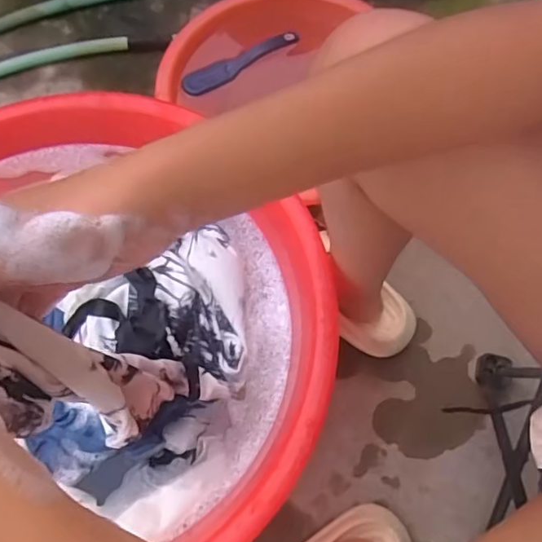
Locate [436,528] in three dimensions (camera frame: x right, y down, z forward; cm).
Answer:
(20.1, 31.3, 66.1)

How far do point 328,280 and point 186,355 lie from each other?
7.16 inches

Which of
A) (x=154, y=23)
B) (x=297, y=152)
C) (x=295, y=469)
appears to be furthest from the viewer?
(x=154, y=23)

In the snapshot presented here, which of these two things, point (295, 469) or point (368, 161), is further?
point (295, 469)

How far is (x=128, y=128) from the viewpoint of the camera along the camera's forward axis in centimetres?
68.9

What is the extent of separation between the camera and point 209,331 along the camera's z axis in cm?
63.3

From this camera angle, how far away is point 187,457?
1.986ft

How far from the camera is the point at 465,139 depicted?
286 mm

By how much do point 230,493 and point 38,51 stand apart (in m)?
0.75

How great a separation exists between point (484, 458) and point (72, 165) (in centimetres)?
64.4

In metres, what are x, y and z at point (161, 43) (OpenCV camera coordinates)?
(-0.184, -0.384, 0.926)

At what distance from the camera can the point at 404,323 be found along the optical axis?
2.309 ft

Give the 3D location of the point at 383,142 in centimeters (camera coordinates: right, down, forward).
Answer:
(5.6, -6.5, 27.4)

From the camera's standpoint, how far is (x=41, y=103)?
2.195ft

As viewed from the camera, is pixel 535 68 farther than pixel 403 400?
No

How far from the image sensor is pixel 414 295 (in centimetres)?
75.9

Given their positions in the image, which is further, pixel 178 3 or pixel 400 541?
pixel 178 3

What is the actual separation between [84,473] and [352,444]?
324 mm

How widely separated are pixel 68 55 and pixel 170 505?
0.72 meters

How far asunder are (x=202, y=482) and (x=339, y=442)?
0.20 meters

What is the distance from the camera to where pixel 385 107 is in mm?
264

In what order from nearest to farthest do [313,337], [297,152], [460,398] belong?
[297,152], [313,337], [460,398]

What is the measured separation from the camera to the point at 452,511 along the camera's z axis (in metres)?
0.67
